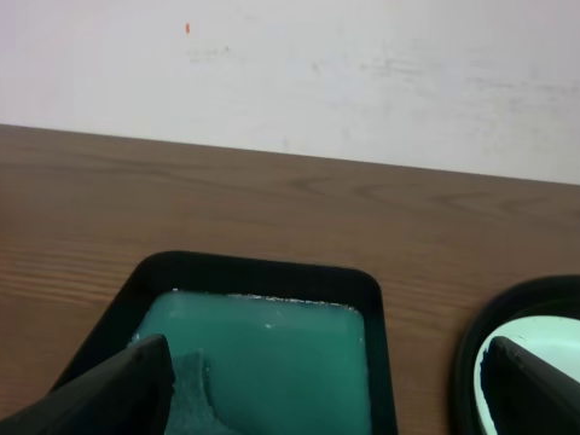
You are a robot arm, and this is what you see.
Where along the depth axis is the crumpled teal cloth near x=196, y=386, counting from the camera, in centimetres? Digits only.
24.6

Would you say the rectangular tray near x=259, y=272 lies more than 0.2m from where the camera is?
yes

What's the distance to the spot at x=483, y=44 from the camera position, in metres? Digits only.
0.486

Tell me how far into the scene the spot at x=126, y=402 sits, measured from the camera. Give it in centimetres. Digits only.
7.8

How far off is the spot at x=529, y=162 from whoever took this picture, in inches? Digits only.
22.1

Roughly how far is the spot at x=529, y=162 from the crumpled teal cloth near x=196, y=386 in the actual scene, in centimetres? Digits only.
55.9

